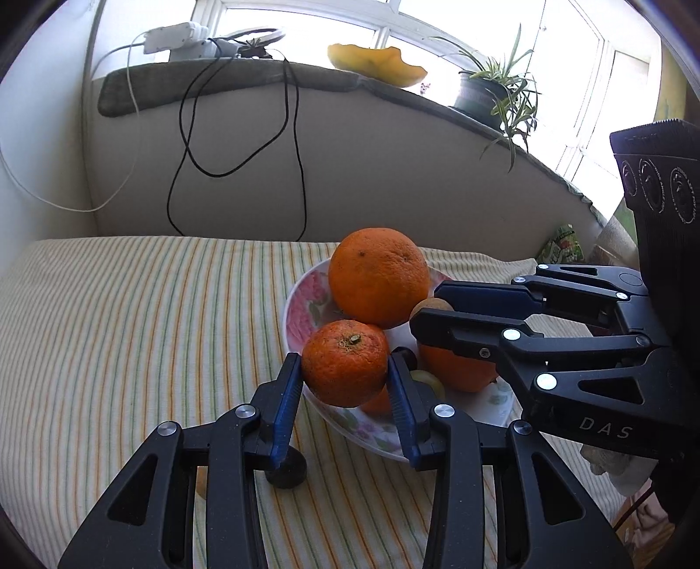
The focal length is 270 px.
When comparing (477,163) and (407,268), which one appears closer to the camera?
(407,268)

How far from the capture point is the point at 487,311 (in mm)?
125

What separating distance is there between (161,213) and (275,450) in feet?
1.512

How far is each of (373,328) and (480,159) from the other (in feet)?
1.653

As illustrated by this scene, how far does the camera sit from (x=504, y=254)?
26.25 inches

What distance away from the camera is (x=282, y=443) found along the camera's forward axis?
0.232ft

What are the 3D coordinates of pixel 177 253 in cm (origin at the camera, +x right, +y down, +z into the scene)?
(-15.6, -3.5, 21.4)

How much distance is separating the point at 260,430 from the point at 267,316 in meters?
0.130

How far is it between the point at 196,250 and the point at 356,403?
20.5 centimetres

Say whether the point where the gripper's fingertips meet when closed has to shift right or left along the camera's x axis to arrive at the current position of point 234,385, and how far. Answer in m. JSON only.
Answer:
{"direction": "left", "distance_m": 0.068}

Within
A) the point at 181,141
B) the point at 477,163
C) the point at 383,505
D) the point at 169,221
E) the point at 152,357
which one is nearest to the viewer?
the point at 383,505

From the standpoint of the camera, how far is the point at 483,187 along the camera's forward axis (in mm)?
493

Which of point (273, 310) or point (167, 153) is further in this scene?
point (167, 153)

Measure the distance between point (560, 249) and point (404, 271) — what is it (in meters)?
0.784

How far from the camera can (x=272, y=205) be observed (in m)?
0.428

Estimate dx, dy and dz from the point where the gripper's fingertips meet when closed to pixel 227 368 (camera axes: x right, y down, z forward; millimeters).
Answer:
(-75, 15, 26)

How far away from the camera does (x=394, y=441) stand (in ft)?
0.402

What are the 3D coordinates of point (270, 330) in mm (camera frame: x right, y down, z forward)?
(-54, 28, 187)

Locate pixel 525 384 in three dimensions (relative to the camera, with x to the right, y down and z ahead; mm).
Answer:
(57, 30, 67)

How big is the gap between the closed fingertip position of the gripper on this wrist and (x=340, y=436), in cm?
5.3

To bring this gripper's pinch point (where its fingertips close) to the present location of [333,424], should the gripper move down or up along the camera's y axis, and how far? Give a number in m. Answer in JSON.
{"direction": "down", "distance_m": 0.029}

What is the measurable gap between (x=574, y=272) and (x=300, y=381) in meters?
0.157

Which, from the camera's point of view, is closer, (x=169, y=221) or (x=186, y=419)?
(x=186, y=419)

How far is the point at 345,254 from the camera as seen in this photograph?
0.562 feet

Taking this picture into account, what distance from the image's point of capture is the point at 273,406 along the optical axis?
7.8 cm

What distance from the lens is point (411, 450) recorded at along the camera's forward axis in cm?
6.8

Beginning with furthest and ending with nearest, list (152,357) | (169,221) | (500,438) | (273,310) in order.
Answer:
(169,221) > (273,310) > (152,357) > (500,438)
